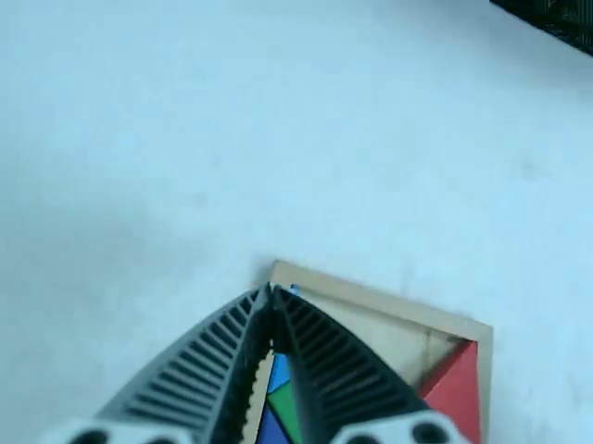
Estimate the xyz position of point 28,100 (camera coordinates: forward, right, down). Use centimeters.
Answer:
(18.4, -11.2, -5.1)

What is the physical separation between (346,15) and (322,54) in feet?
0.101

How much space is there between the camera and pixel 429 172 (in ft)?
0.760

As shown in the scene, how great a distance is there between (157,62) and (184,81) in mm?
16

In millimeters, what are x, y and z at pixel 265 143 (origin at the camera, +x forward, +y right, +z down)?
(209, -11, -36)

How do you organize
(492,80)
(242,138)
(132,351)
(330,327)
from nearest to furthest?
(330,327)
(132,351)
(242,138)
(492,80)

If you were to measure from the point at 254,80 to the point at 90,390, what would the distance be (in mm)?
159

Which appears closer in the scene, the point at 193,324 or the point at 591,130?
the point at 193,324

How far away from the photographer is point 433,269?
218mm

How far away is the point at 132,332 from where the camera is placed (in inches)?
6.73

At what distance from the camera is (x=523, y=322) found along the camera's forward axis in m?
0.224

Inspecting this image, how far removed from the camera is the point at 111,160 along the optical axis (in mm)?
187

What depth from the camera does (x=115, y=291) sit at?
0.174 m

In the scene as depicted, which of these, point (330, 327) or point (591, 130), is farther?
point (591, 130)

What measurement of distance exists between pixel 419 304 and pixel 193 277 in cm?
11.0

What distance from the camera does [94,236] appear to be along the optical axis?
0.177 meters

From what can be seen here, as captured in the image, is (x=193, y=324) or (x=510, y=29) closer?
(x=193, y=324)

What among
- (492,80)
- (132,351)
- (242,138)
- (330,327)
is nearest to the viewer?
(330,327)

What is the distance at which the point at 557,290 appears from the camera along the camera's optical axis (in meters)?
0.234

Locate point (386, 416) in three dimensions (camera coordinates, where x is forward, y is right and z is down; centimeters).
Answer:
(8.2, 1.9, 3.9)

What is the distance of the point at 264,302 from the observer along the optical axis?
0.121m

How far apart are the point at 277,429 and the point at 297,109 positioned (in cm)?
15.0

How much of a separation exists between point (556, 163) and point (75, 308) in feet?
0.891
